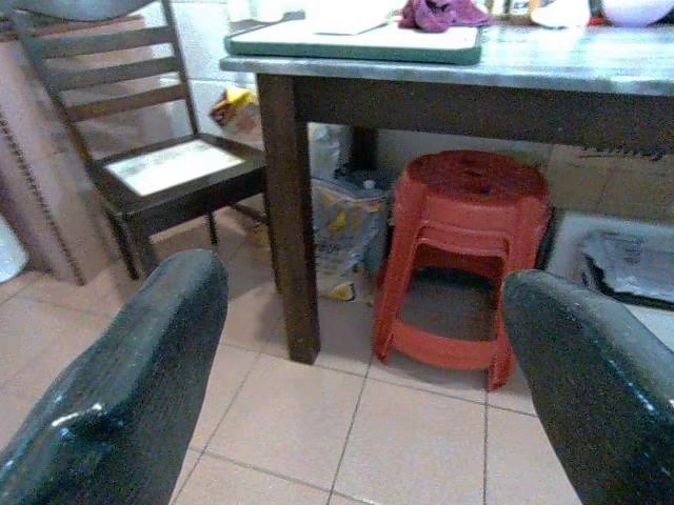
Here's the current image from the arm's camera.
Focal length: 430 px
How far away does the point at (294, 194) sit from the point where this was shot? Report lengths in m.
0.779 m.
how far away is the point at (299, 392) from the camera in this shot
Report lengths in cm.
99.0 cm.
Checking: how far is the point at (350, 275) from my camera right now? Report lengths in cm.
119.8 cm.
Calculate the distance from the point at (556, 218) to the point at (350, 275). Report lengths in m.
0.560 m.
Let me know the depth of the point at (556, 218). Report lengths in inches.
43.0 in.
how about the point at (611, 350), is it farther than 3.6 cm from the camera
Yep.
